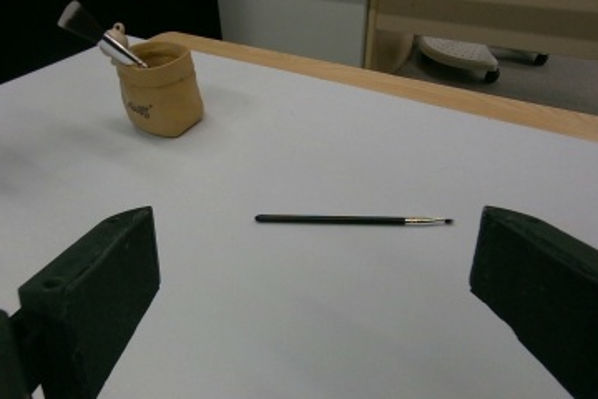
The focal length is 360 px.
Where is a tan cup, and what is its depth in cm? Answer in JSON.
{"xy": [161, 97], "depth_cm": 35.2}
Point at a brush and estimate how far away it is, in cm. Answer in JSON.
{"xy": [78, 22], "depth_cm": 30.2}
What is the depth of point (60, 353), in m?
0.06
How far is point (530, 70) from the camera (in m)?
1.76
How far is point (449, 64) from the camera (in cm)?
171.5
